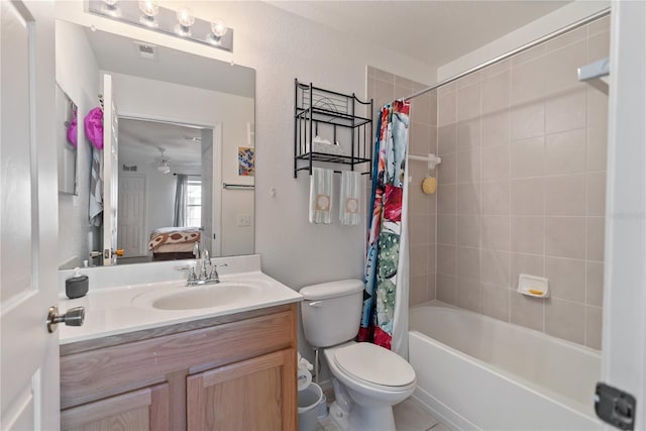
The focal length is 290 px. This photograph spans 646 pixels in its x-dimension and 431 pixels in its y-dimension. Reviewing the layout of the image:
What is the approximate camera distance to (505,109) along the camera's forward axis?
6.58 feet

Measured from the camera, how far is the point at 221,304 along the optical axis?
1.39m

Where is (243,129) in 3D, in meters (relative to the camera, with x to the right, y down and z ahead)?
(-0.45, -0.49, 1.63)

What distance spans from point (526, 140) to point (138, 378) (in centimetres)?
240

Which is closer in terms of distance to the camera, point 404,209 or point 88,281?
point 88,281

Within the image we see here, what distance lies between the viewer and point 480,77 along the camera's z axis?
215 cm

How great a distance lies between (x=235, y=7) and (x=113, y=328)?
5.47 ft

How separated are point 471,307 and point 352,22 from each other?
2.21m

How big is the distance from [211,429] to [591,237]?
2114 mm

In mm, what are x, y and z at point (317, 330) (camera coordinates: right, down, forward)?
(-32, 661, 1648)

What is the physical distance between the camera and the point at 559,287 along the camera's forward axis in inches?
68.7

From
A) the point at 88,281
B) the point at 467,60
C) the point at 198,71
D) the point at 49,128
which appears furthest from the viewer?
the point at 467,60

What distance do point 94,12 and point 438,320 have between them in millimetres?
2785

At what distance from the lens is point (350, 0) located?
1.68 m

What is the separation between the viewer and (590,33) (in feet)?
5.33

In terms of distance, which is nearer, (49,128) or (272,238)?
(49,128)

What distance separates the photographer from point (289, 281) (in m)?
1.77

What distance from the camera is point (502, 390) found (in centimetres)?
141

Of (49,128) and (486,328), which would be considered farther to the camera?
(486,328)

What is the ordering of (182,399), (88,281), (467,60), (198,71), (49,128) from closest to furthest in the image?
(49,128) → (182,399) → (88,281) → (198,71) → (467,60)

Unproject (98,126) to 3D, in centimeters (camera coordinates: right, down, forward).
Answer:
(-102, -41, 131)

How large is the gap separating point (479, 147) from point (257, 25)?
5.71ft

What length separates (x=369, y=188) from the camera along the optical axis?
2092mm
